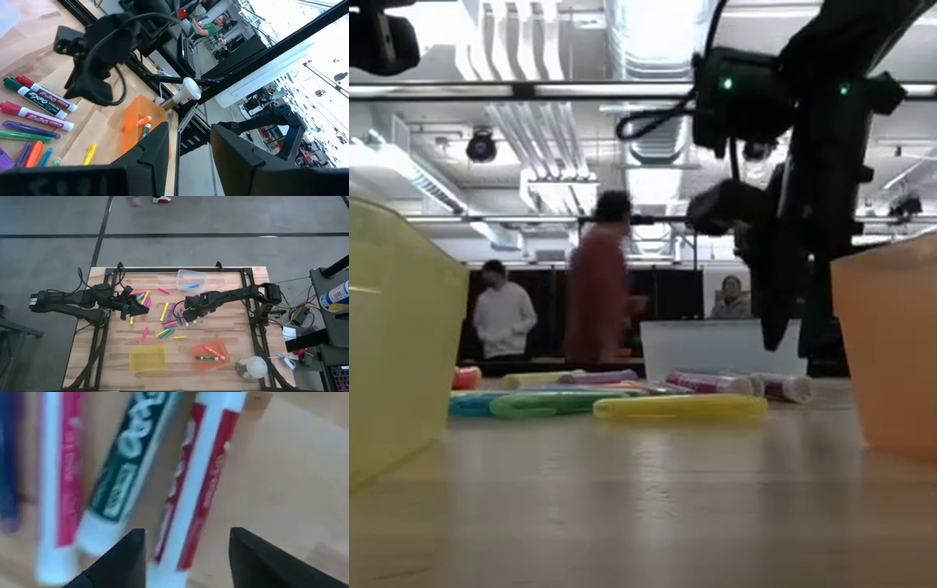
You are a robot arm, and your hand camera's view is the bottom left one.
How much should the hand move up or down, in its own frame, to line up with the white-barrelled pens located at [190, 501] in centimetres?
Up by 0.3 cm

If the hand keeps moving straight where it points, how far until the fingertips are level with the white-barrelled pens located at [190, 501] in centimetres?
2.8 cm

